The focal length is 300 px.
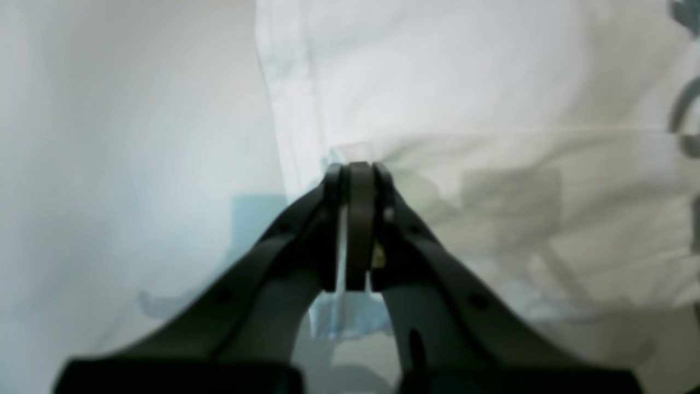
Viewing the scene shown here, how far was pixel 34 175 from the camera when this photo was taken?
0.17 metres

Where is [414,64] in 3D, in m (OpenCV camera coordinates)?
(0.028, -0.065, 0.143)

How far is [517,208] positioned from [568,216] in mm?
28

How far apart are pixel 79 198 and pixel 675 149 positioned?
1.094ft

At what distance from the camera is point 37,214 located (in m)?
0.18

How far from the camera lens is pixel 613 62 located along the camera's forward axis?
0.500 ft

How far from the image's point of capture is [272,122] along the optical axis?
0.528 feet

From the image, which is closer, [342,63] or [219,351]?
[219,351]

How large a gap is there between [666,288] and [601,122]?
0.320 ft

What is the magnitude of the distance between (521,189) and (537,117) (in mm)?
36

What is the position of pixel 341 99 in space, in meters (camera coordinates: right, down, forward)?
(-0.007, -0.049, 0.144)

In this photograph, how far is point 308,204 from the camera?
0.313ft

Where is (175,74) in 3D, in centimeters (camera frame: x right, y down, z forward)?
(-9.7, -6.7, 15.8)

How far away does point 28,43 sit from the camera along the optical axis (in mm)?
157

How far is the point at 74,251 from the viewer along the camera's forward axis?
18.0 cm

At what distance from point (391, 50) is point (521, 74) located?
6.7 centimetres

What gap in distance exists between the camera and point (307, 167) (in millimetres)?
150

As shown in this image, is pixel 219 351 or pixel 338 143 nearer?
pixel 219 351

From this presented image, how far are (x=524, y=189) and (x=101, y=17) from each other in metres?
0.24

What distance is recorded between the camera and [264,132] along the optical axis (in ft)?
0.53

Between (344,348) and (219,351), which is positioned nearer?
(219,351)
